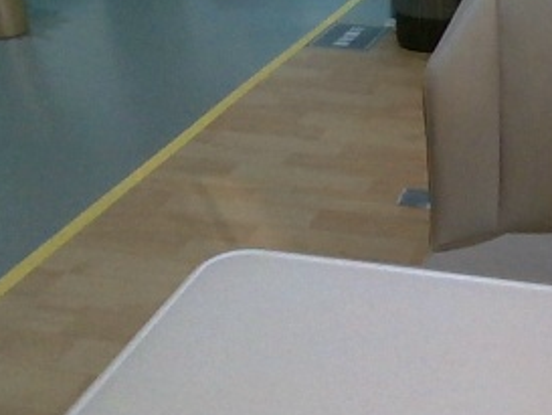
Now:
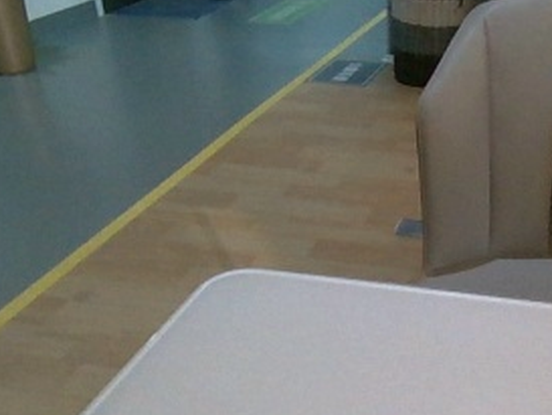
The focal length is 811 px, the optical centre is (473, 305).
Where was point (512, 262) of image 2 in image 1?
[522, 236]
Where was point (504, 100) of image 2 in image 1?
[515, 67]
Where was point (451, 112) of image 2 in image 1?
[460, 80]
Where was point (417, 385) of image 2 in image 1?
[429, 377]
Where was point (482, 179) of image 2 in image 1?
[491, 150]
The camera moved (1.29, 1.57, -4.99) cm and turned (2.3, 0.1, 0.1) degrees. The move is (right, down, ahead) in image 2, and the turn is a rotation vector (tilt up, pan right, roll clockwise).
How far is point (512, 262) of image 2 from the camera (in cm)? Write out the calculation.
In image 1: (522, 236)
Lens distortion: small
Without the rotation = (522, 236) rotated by (-2.3, -0.1, -0.1) degrees = (520, 269)
Parallax in x = 520 − 512 = 8 px, too small to triangulate
Depth ≈ 154.5 cm
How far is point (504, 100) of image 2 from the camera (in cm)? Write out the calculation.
In image 1: (515, 67)
Lens distortion: small
Without the rotation = (515, 67) rotated by (-2.3, -0.1, -0.1) degrees = (513, 102)
Parallax in x = 513 − 504 = 9 px, too small to triangulate
Depth ≈ 140.6 cm
